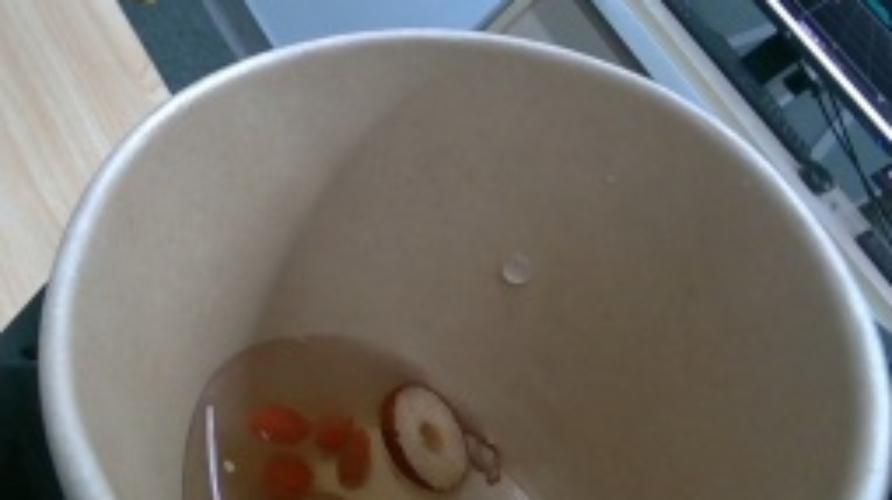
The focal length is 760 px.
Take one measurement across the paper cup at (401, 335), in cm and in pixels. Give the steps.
Physical span: about 7.7 cm
Endpoints: (43, 335), (872, 335)
Span in pixels = 872 - 43 = 829 px
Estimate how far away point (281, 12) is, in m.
1.714
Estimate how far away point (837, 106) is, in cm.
159.0
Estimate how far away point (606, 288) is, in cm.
10.5
